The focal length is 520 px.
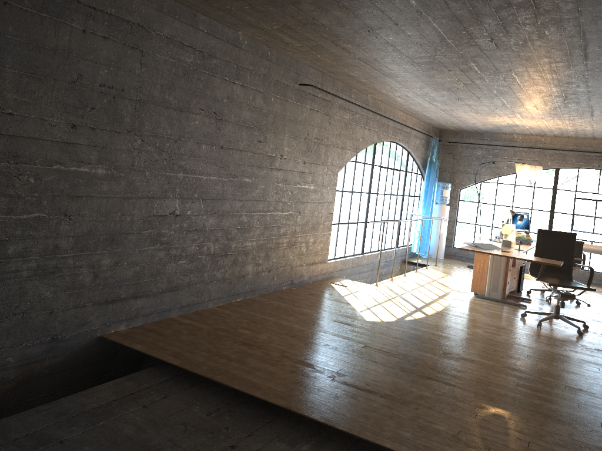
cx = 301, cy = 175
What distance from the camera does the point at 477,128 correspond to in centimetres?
946

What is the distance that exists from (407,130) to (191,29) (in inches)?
211

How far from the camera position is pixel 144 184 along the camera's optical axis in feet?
12.8

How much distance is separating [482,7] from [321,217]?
11.8 feet

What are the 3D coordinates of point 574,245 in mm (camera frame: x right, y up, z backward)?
(3067, -787, -5828)

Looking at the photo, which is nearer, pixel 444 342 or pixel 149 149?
pixel 149 149

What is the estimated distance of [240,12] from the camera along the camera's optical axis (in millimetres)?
4082

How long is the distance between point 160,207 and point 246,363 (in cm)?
139

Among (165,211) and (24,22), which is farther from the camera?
(165,211)

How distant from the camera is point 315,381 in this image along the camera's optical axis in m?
3.32

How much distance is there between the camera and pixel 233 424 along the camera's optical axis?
281cm

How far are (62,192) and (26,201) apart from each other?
0.24m

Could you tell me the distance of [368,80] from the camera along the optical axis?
20.4 ft

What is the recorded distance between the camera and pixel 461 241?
82.1 feet

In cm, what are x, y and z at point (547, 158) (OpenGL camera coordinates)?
(447, 31, -943)

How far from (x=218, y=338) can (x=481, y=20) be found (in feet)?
9.80

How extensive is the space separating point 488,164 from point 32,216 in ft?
28.1

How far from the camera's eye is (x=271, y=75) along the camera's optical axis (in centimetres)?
519

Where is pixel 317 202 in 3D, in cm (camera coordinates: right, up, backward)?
(20, -34, -631)

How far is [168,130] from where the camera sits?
13.3ft

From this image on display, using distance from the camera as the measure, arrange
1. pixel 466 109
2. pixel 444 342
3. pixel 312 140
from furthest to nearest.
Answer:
pixel 466 109 → pixel 312 140 → pixel 444 342

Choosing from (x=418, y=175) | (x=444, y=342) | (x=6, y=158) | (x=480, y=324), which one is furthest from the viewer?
(x=418, y=175)

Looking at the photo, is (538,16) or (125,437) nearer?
(125,437)
